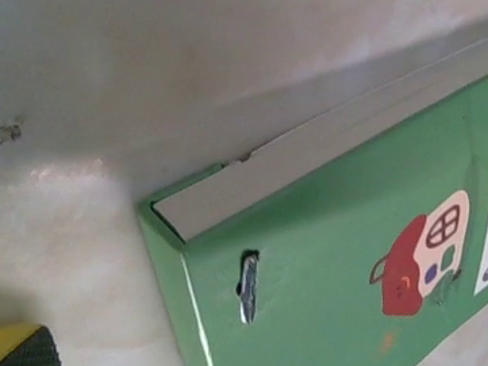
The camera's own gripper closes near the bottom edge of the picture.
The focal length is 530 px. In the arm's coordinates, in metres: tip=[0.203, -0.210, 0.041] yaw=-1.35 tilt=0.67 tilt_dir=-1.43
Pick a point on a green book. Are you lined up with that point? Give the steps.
Green book: at (403, 239)
Spot straight below the gripper: (251, 315)
Gap right in the image: about 0.042 m
Gap up in the image: about 0.000 m
Image right, in the arm's axes = (cos(yaw), sin(yaw)) = (cos(-1.35), sin(-1.35)) = (0.219, -0.976)
Image up, in the arm's axes = (-sin(yaw), cos(yaw)) = (0.976, 0.219)
Move = gap right * image right + gap up * image up = 0.042 * (0.219, -0.976) + 0.000 * (0.976, 0.219) = (0.009, -0.041) m
Target = tip + move = (0.203, -0.210) + (0.009, -0.041) = (0.212, -0.251) m
Length of the move = sqrt(0.009^2 + (-0.041)^2) = 0.042 m
Lined up (within 0.02 m)? 0.042 >= 0.02, so no
